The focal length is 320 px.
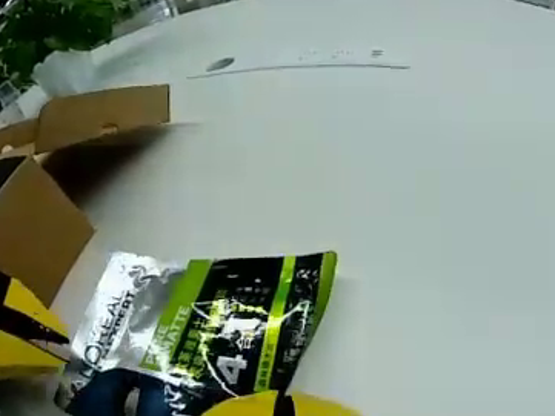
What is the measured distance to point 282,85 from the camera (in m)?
0.332

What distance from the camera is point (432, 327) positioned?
13.3 centimetres

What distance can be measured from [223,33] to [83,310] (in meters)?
0.574

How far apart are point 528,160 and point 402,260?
0.452 feet

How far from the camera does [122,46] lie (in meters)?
0.886

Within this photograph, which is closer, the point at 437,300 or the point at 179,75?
the point at 437,300

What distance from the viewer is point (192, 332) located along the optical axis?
6.27 inches

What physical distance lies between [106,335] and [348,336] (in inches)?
5.63

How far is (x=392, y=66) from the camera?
31.6 cm

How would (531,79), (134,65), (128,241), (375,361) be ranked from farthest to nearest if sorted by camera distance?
(134,65) → (531,79) → (128,241) → (375,361)

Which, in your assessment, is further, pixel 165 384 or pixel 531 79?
pixel 531 79

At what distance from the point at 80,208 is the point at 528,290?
1.179ft

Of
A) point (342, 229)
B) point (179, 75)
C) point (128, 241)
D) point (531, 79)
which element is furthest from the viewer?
point (179, 75)

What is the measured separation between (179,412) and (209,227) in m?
0.119

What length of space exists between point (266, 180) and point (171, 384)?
14.8 cm

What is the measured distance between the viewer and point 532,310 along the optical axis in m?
0.120

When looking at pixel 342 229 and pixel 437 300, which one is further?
pixel 342 229

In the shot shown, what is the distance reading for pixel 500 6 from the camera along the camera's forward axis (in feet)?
1.588

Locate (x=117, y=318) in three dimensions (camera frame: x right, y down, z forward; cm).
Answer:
(-10.0, 6.6, 17.6)

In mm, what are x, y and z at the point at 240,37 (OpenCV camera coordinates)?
(-66, -304, 516)

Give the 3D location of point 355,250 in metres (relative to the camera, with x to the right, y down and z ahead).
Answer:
(0.043, 0.023, 0.173)

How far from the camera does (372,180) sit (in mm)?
206

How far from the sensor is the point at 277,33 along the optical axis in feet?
1.589
